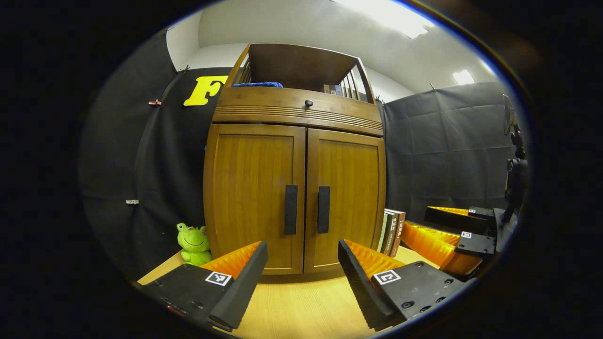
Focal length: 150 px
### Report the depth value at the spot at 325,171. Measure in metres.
Roughly 0.426 metres.

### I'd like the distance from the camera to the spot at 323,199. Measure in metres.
Roughly 0.390 metres.

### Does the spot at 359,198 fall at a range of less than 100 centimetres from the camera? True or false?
True.

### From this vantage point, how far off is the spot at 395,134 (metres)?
Roughly 1.109 metres.

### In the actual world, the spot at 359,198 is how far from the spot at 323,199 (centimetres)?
Roughly 13.6 centimetres.

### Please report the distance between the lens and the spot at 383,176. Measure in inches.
Roughly 18.3 inches.

